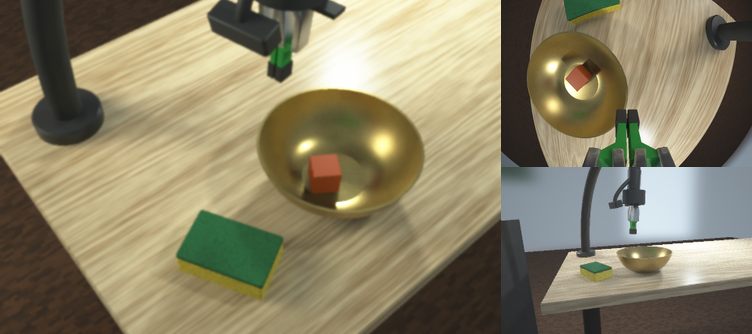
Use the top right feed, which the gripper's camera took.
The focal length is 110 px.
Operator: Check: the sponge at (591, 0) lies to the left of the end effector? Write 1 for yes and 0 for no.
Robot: 1
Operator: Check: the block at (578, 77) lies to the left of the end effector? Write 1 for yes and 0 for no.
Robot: 1
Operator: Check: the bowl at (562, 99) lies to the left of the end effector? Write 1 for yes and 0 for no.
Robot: 1
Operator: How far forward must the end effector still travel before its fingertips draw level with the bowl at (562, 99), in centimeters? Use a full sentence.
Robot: Along the gripper's pointing direction, the bowl at (562, 99) lies ahead of the fingertips by 9.8cm.
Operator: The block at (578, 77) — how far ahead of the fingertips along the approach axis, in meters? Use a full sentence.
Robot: Moving straight along its axis, the tool tip reaches the level of the block at (578, 77) after 0.078m.
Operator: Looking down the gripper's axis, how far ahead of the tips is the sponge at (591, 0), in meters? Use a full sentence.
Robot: The along-axis distance from the fingertips to the sponge at (591, 0) works out to 0.089m.
